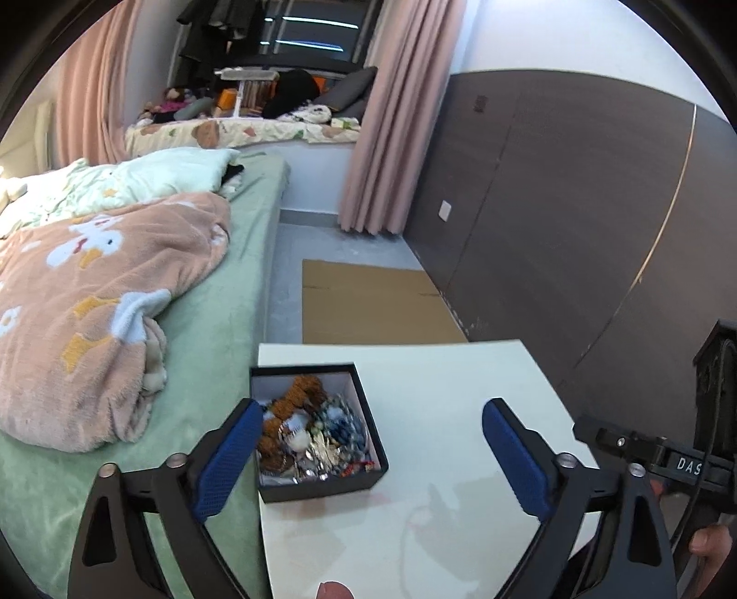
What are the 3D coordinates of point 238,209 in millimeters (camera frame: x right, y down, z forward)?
(-359, -302, 670)

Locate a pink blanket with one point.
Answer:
(92, 314)

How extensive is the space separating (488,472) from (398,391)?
0.151m

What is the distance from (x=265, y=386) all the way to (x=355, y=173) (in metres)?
1.446

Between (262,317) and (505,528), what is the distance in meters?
0.479

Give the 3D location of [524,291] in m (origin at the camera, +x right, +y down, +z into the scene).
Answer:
(0.531, -0.101, 0.876)

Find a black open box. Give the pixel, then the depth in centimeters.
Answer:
(366, 440), 24.0 centimeters

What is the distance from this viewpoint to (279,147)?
134.7 centimetres

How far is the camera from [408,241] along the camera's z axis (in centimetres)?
177.6

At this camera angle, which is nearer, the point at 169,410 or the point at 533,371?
the point at 169,410

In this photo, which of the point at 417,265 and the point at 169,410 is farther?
the point at 417,265

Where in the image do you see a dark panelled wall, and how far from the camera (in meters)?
(576, 208), 0.641 meters

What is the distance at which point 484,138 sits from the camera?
3.337 feet

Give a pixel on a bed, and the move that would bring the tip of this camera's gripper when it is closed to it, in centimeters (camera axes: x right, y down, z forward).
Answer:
(217, 286), offset (-25.3, -9.1, 28.6)

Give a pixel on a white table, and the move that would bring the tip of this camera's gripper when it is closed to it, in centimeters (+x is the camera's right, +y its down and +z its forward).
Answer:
[461,392], offset (12.3, 6.2, 23.3)

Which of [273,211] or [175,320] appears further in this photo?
[273,211]

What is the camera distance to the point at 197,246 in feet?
1.423

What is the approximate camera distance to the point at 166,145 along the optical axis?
1.092 m

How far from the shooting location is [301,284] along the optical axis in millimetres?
1228

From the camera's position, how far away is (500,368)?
0.414 meters

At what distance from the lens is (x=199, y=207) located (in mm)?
475

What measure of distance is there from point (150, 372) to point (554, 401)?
567 mm
